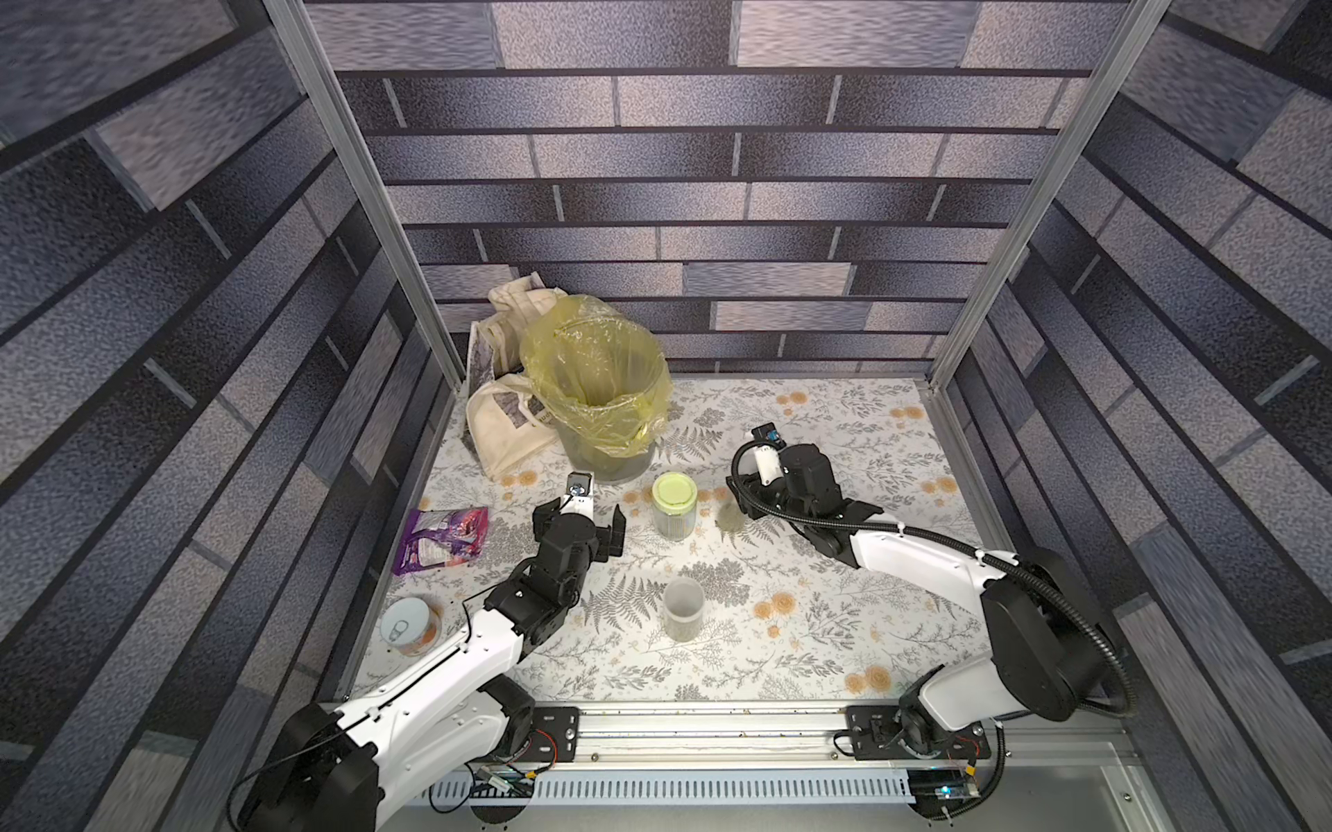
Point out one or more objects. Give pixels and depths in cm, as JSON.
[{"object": "grey mesh waste bin", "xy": [598, 465], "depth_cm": 104.2}, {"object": "yellow plastic bin liner", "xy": [597, 371], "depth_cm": 102.2}, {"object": "glass jar with green lid", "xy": [676, 494], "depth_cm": 87.3}, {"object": "short frosted plastic cup", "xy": [683, 597], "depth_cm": 76.6}]
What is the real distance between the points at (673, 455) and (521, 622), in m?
0.559
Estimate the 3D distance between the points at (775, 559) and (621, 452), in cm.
35.0
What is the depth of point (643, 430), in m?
0.871
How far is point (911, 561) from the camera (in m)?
0.560
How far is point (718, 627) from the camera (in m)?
0.861
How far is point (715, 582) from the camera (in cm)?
91.1
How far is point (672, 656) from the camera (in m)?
0.828
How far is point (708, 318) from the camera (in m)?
1.155
